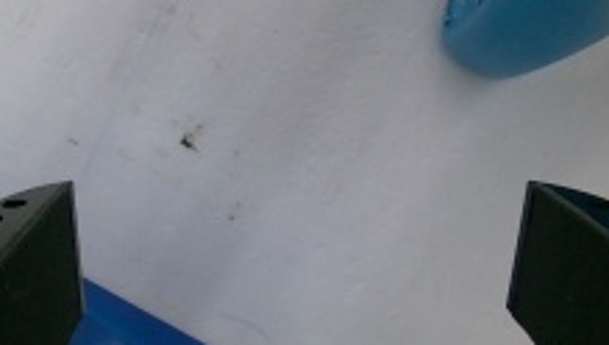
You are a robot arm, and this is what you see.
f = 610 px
Question: Find the distance between the point at x=95, y=26 and the camera. Use cm. No need to be exact.
Answer: 29

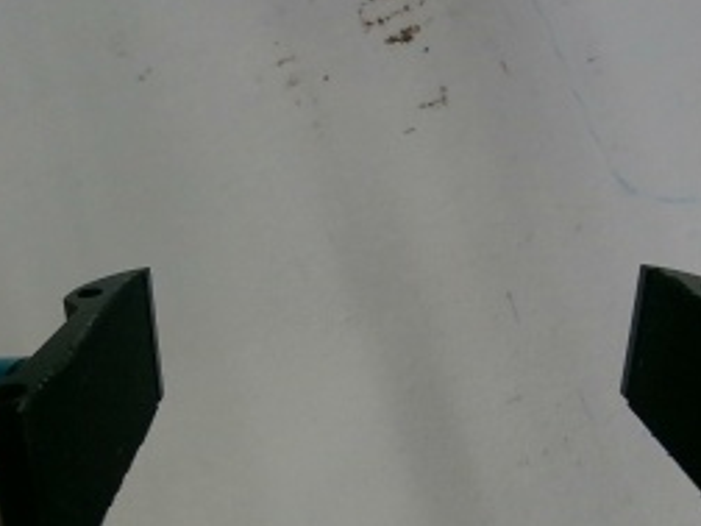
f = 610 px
Question: Find the distance between the point at x=168, y=493 and the camera. Use cm. No need to be exact.
Answer: 26

